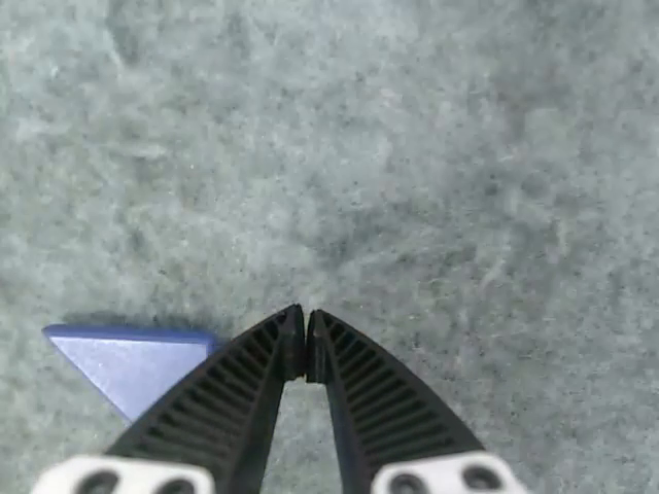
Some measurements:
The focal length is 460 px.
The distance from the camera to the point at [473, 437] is 8.4 cm.
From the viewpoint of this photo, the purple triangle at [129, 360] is 13.4 cm away.
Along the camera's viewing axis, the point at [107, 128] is 13.7 cm out.
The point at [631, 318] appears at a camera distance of 16.1 cm.
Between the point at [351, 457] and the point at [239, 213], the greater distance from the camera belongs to the point at [239, 213].
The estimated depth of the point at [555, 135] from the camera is 15.2 cm.
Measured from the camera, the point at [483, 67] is 14.8 cm away.
